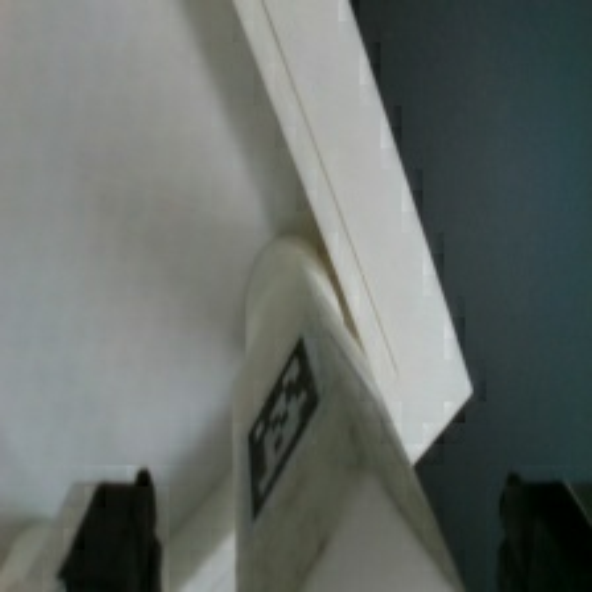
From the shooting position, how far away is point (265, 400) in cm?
10.8

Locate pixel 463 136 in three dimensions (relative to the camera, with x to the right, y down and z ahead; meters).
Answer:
(0.063, -0.034, 0.161)

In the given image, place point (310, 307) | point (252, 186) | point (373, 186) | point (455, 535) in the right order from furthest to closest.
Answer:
1. point (455, 535)
2. point (252, 186)
3. point (373, 186)
4. point (310, 307)

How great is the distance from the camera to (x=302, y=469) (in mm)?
81

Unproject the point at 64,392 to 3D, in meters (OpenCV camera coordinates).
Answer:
(-0.089, 0.021, 0.158)

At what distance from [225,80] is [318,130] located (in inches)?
1.55

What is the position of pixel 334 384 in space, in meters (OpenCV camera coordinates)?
(0.007, 0.011, 0.085)

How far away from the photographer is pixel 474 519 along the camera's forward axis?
0.637 feet

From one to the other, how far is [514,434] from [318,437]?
143 millimetres

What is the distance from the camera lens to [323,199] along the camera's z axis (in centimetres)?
13.1

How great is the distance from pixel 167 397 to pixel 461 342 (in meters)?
0.121

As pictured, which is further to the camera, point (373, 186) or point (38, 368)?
point (38, 368)

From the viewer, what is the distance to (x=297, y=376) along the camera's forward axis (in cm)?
9.8

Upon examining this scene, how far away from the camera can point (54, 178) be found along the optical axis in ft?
0.472

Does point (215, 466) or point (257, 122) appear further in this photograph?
point (215, 466)

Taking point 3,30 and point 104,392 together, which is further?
point 104,392

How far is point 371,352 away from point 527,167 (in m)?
0.081

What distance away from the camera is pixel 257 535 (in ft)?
0.279

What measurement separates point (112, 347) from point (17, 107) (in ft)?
0.181

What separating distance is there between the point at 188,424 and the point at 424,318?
9.3cm

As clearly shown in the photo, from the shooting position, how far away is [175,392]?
0.164m

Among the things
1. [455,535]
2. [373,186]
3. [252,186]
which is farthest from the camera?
[455,535]

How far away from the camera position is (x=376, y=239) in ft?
0.444
